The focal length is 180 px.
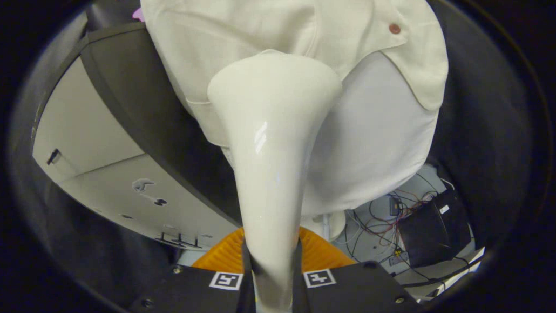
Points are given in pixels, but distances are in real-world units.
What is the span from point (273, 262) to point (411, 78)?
9.61 inches

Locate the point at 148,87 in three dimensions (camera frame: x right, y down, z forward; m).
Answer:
(-0.134, -0.083, 0.134)

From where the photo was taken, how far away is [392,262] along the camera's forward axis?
26.28 inches

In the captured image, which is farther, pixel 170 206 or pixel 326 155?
pixel 170 206

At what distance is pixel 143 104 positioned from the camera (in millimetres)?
132

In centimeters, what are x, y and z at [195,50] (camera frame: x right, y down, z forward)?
(-7.0, -10.5, 11.3)

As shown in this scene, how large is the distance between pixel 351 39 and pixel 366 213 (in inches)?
40.69

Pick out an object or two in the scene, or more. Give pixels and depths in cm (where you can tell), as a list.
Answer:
- black box (432, 227)
- garment steamer (273, 134)
- shirt (227, 26)
- floor (373, 251): 74.6 cm

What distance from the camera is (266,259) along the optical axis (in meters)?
0.094

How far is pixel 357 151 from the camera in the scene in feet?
0.678

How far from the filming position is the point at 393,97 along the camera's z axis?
162 mm

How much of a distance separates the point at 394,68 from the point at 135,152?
0.965ft

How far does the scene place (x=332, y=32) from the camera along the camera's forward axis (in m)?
0.113

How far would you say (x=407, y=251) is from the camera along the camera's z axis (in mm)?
641

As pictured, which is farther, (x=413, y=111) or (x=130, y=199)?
(x=130, y=199)

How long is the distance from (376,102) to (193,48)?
0.635ft

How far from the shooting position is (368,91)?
15.8cm

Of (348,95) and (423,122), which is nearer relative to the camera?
(348,95)
